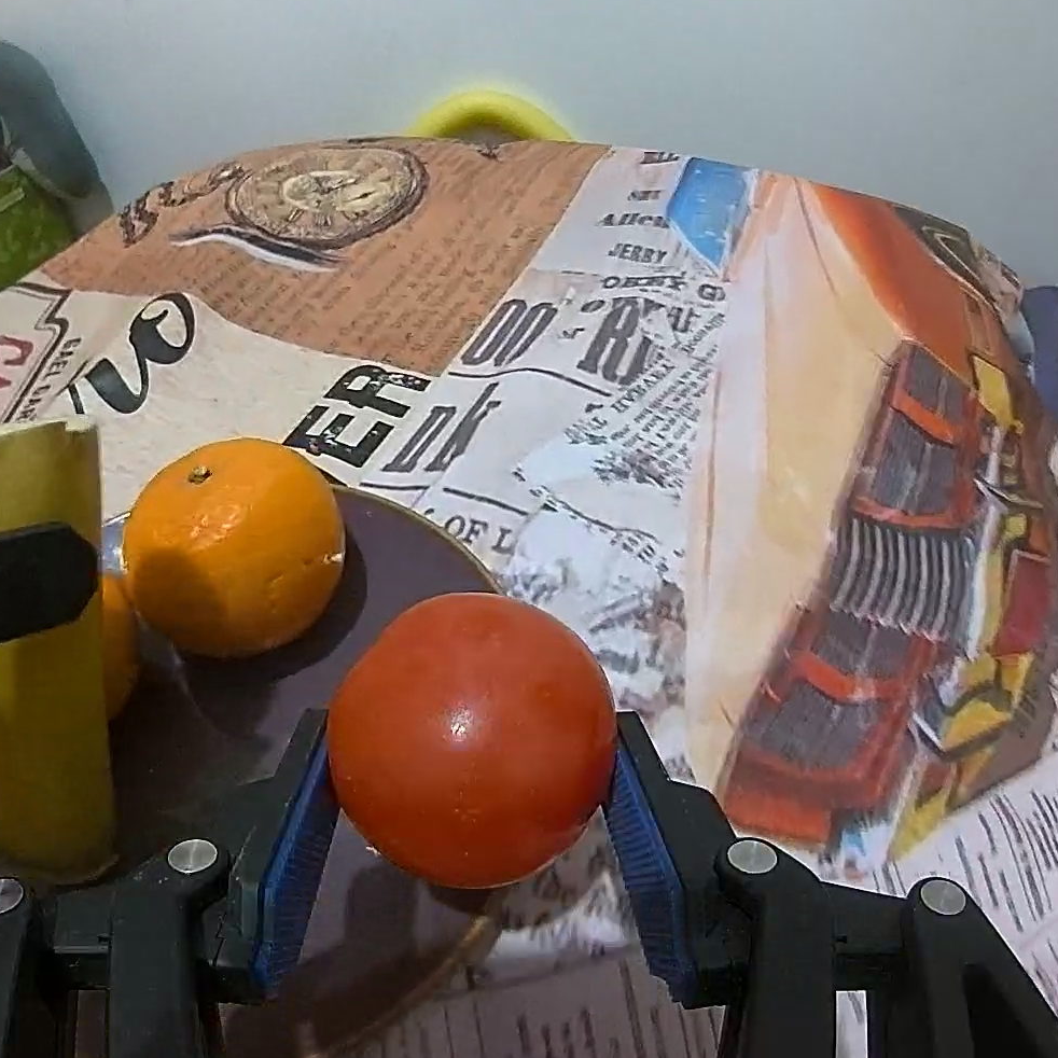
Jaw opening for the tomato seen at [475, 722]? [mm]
Roughly 44 millimetres.
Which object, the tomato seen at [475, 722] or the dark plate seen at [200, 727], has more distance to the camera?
The dark plate is more distant.
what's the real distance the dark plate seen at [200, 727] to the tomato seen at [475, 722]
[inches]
Estimated: 5 inches.
